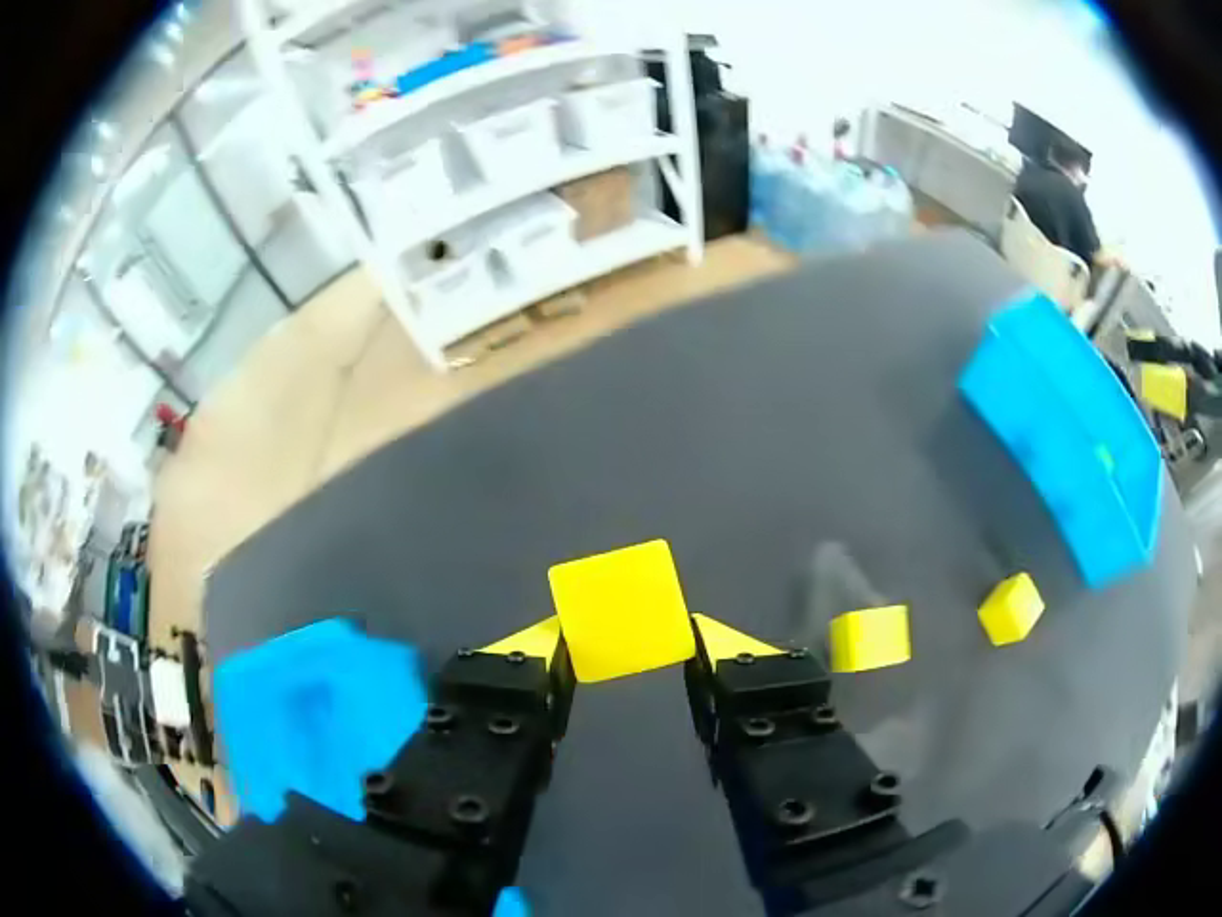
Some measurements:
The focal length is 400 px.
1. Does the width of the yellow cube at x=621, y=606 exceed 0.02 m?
Yes.
